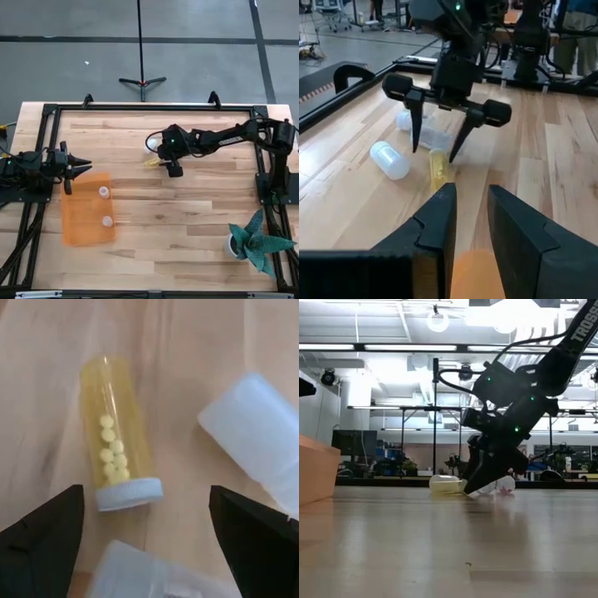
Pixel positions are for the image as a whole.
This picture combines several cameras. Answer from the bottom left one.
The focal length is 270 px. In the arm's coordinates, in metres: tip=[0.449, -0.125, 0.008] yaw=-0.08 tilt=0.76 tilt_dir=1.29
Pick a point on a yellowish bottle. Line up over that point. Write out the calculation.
Yellowish bottle: pixel (114, 441)
Going straight down, the gripper lands at: (150, 493)
Error right in the picture ≈ -0.016 m
Error up in the picture ≈ 0.020 m
Picture right, in the arm's axes = (cos(yaw), sin(yaw)) = (cos(-0.08), sin(-0.08)) = (0.997, -0.080)
Picture up, in the arm's axes = (-sin(yaw), cos(yaw)) = (0.080, 0.997)
Move = error right × picture right + error up × picture up = -0.016 × (0.997, -0.080) + 0.020 × (0.080, 0.997) = (-0.014, 0.021) m
Goal = tip + move = (0.449, -0.125) + (-0.014, 0.021) = (0.435, -0.104) m
Distance to move = √((-0.014)² + 0.021²) = 0.025 m
Lined up already (within 0.02 m)? 0.025 ≥ 0.02, so no
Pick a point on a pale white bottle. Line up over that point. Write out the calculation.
Pale white bottle: pixel (274, 442)
Going straight down, the gripper lands at: (150, 493)
Error right in the picture ≈ 0.046 m
Error up in the picture ≈ 0.018 m
Picture right, in the arm's axes = (cos(yaw), sin(yaw)) = (cos(-0.08), sin(-0.08)) = (0.997, -0.080)
Picture up, in the arm's axes = (-sin(yaw), cos(yaw)) = (0.080, 0.997)
Move = error right × picture right + error up × picture up = 0.046 × (0.997, -0.080) + 0.018 × (0.080, 0.997) = (0.047, 0.014) m
Goal = tip + move = (0.449, -0.125) + (0.047, 0.014) = (0.496, -0.111) m
Distance to move = √(0.047² + 0.014²) = 0.049 m
Lined up already (within 0.02 m)? 0.049 ≥ 0.02, so no
